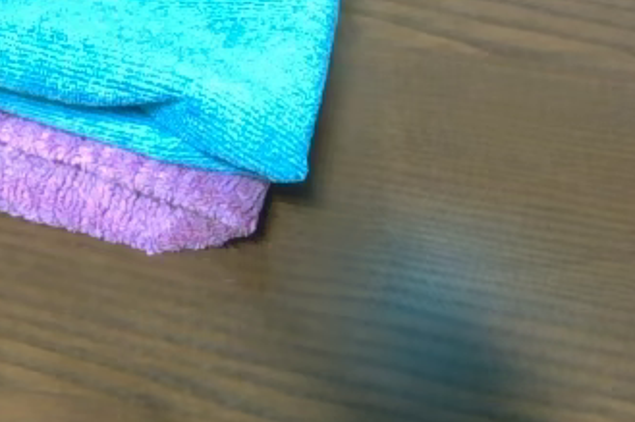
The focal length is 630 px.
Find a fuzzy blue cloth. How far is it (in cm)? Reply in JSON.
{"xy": [145, 43], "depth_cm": 18.3}
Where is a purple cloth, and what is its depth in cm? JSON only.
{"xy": [68, 182], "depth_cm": 21.5}
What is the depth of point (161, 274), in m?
0.216
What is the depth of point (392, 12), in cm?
28.5
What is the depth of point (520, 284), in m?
0.212
